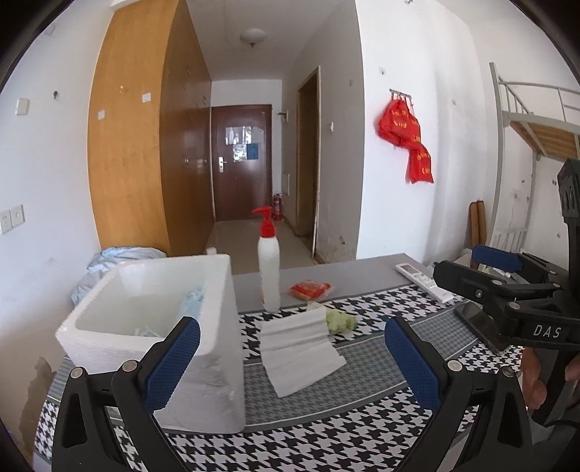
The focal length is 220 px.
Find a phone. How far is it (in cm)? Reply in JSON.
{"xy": [478, 321], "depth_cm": 33.3}
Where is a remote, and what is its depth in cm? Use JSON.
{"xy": [424, 281], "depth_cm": 48.3}
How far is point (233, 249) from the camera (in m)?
2.638
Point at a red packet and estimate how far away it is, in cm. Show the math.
Pixel: (310, 289)
Edges: (289, 290), (329, 290)
Size in the image = 329 - 289 = 40 px
Real size ≈ 8.6 cm
Depth = focal length · real size / size in the image = 220 · 8.6 / 40 = 47.3 cm
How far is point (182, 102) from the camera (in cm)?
142.4
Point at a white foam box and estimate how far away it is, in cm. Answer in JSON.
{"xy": [159, 326], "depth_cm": 28.9}
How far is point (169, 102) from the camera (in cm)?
109.7
